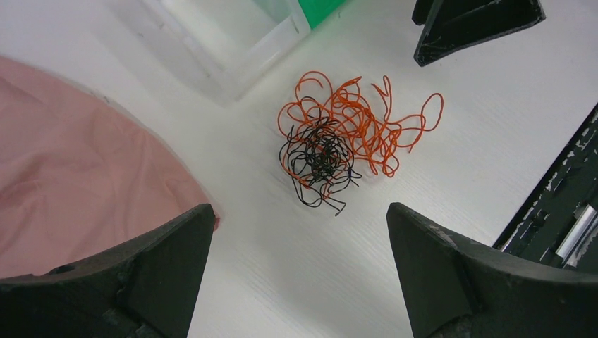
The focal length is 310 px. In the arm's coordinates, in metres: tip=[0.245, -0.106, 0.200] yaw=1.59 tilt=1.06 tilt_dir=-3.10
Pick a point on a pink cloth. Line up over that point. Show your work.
Pink cloth: at (96, 184)
Spot straight below the gripper: (306, 216)
Offset right in the picture: about -0.225 m
Offset up in the picture: about 0.034 m
Picture right, in the arm's axes = (cos(yaw), sin(yaw)) = (cos(1.59), sin(1.59)) = (-0.019, 1.000)
Picture up, in the arm's axes = (-sin(yaw), cos(yaw)) = (-1.000, -0.019)
Move = offset right * picture right + offset up * picture up = -0.225 * (-0.019, 1.000) + 0.034 * (-1.000, -0.019) = (-0.030, -0.226) m
Target = tip + move = (0.245, -0.106) + (-0.030, -0.226) = (0.215, -0.332) m
Distance to move = sqrt((-0.030)^2 + (-0.226)^2) = 0.228 m
Already lined up (within 0.02 m)? 0.228 >= 0.02, so no
